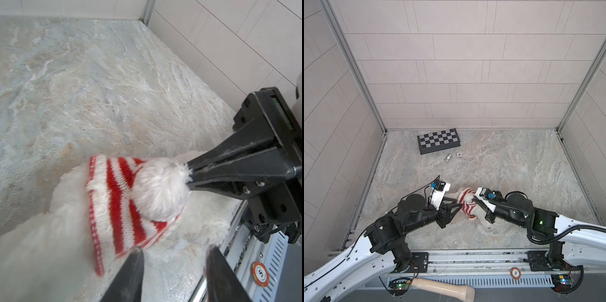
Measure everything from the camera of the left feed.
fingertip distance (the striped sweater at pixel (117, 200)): 6 cm
